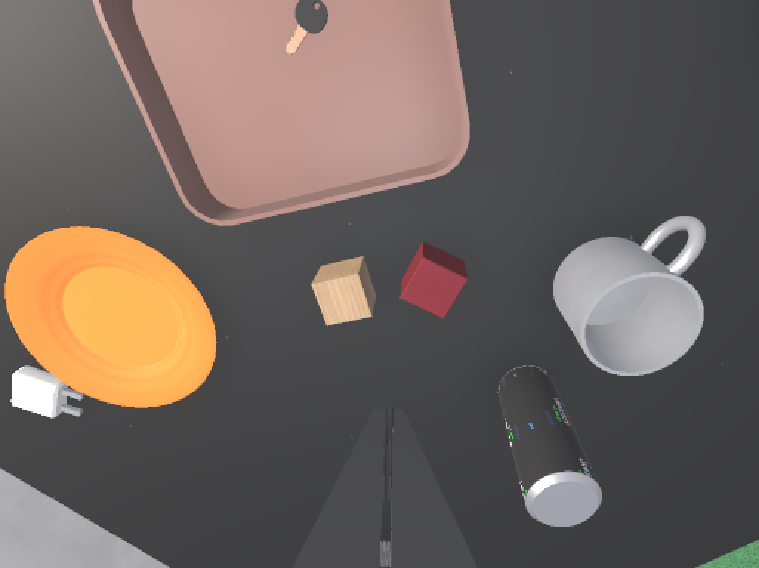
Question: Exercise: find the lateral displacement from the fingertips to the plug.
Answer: 33.6 centimetres left

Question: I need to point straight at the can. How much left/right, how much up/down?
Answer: 10.9 centimetres right, 14.7 centimetres down

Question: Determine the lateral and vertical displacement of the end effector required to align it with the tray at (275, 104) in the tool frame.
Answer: 8.3 centimetres left, 7.5 centimetres up

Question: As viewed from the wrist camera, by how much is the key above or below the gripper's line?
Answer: 12.6 centimetres up

